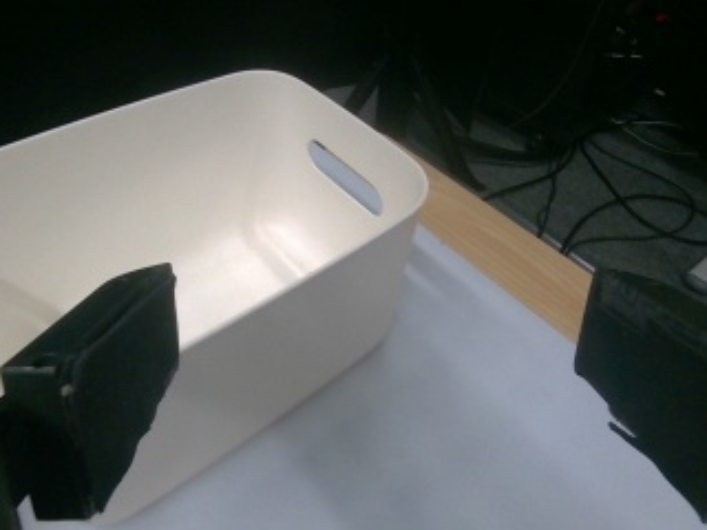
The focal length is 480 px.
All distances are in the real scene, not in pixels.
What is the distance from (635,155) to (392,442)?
1681 millimetres

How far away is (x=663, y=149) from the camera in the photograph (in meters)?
1.67

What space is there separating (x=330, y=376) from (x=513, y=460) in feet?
0.43

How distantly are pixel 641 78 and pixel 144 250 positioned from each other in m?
1.88

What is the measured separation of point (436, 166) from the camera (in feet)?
5.05

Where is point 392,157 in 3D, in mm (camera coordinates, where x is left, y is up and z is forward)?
(-23, 65, 293)

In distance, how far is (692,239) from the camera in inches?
54.54

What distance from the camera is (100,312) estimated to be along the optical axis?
71 mm

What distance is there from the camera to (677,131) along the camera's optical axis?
1.74 meters

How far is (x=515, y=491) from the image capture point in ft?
0.99

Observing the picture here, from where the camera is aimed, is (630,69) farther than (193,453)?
Yes

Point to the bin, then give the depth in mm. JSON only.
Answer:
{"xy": [363, 166], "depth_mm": 318}

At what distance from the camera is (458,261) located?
0.43m

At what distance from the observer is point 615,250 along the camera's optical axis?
1.35 meters

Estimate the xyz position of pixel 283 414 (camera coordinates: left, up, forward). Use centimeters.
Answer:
(4.8, -10.1, 32.5)

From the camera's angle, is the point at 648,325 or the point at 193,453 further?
the point at 193,453

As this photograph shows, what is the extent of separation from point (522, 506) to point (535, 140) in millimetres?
1492

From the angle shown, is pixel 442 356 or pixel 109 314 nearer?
pixel 109 314
